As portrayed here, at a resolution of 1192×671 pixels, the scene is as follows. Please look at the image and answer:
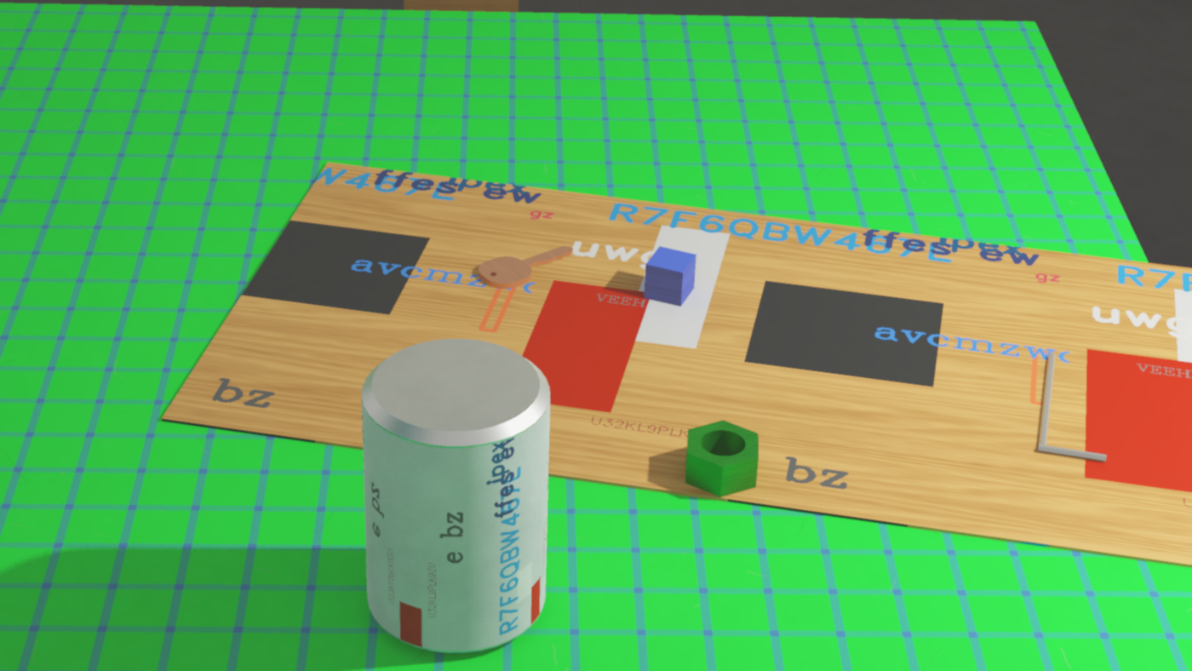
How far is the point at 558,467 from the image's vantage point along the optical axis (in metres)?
1.011

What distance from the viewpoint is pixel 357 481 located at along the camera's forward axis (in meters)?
1.000

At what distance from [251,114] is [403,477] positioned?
501 millimetres

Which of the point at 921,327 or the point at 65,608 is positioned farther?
the point at 921,327

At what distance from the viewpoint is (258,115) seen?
1303mm

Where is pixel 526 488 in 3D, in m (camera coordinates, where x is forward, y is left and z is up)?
(0.869, 0.027, -0.060)

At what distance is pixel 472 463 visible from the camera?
84.7cm

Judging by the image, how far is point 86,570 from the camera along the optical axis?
3.083 feet

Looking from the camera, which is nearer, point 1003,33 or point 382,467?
point 382,467

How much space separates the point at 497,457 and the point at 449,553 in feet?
0.156

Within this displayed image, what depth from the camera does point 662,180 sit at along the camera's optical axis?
1250 millimetres

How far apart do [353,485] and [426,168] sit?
0.305 meters

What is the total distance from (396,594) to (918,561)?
23.2 centimetres

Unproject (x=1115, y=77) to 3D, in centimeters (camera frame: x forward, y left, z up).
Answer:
(344.4, -80.7, 40.0)

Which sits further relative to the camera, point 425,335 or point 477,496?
point 425,335

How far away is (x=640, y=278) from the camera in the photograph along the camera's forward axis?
1.156 meters

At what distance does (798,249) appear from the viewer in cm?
118.6
